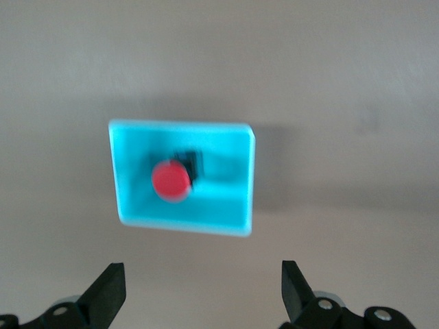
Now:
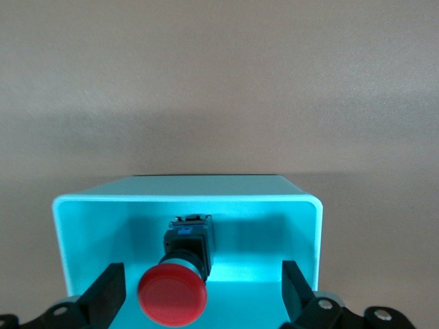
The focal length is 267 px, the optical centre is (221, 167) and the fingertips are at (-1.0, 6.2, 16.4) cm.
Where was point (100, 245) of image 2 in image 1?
[133, 162]
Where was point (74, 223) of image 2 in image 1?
[119, 145]
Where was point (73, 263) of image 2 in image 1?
[118, 166]
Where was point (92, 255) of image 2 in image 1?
[128, 166]
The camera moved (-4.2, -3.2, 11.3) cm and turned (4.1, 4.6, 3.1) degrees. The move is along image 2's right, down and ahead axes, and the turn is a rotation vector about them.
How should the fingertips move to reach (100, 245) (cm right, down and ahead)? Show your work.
In image 1: (133, 162)
Lens distortion: small
Without the rotation = (133, 162) rotated by (-4.1, -4.6, -3.1) degrees = (109, 187)
Shift in y = 187 - 245 = -58 px
Pixels from centre = 187 - 167 = 20 px
Depth = (focal length * move down - pixels from centre * move ahead) / shift = (267 * (-3.2) - 20 * 11.3) / (-58) = (-854.4 - 226) / (-58) = -1080.4 / (-58) = 18.6 cm
Right of the camera = (x - centre x) * depth / focal length = (100 - 221) * 18.6 / 267 = -8.4 cm
Down from the camera = (y - centre y) * depth / focal length = (245 - 167) * 18.6 / 267 = 5.4 cm
Offset = (right, down, depth) - fingertips = (-8.4, 5.4, 18.6) - (-1.0, 6.2, 16.4) = (-7.4, -0.8, 2.2) cm
Between the fingers? no
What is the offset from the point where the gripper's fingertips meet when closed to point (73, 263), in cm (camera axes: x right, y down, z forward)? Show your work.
In image 1: (118, 166)
Lens distortion: small
Without the rotation = (118, 166) rotated by (-4.1, -4.6, -3.1) degrees = (93, 192)
Shift in y = 192 - 263 = -71 px
Pixels from centre = 192 - 167 = 25 px
Depth = (focal length * move down - pixels from centre * move ahead) / shift = (267 * (-3.2) - 25 * 11.3) / (-71) = (-854.4 - 282.5) / (-71) = -1136.9 / (-71) = 16.0 cm
Right of the camera = (x - centre x) * depth / focal length = (73 - 221) * 16.0 / 267 = -8.9 cm
Down from the camera = (y - centre y) * depth / focal length = (263 - 167) * 16.0 / 267 = 5.8 cm
Offset = (right, down, depth) - fingertips = (-8.9, 5.8, 16.0) - (-1.0, 6.2, 16.4) = (-7.9, -0.4, -0.4) cm
Between the fingers? no
